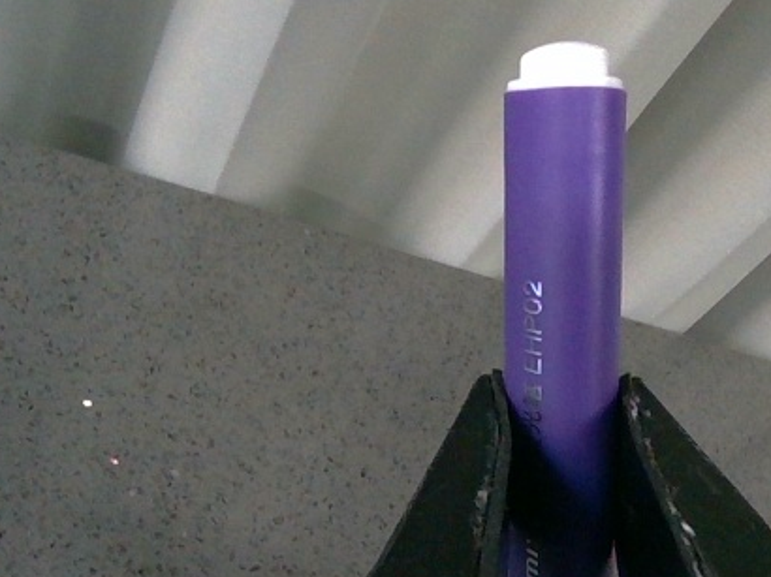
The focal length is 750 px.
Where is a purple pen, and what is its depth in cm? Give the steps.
Location: (566, 106)
Opposite edges: (504, 366), (617, 366)
Apparent size = 617 − 504 = 113 px
True size ≈ 1.3 cm
Depth = focal length × true size ÷ apparent size = 750 × 1.3 ÷ 113 = 8.6 cm
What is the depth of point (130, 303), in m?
0.33
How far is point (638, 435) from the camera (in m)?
0.09
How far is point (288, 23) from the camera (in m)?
0.33
